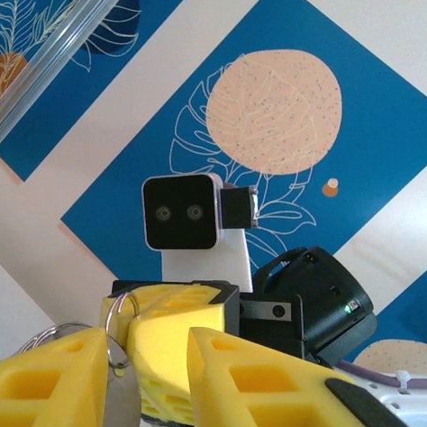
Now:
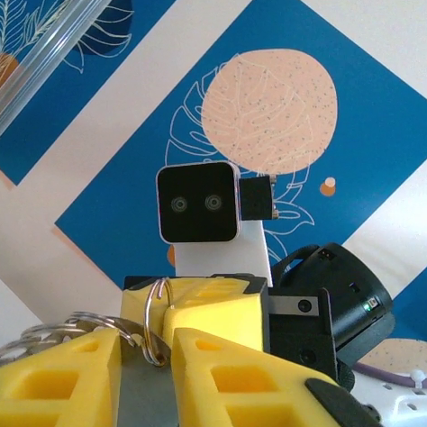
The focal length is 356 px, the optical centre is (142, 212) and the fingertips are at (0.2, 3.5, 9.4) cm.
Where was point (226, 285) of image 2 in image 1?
[198, 293]
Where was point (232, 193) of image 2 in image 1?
[212, 203]
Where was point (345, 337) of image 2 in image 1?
[326, 338]
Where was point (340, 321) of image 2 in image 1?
[321, 323]
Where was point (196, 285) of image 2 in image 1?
[170, 293]
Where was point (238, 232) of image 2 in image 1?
[218, 241]
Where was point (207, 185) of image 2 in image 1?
[189, 195]
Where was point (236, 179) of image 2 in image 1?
[216, 190]
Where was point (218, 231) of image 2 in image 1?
[199, 240]
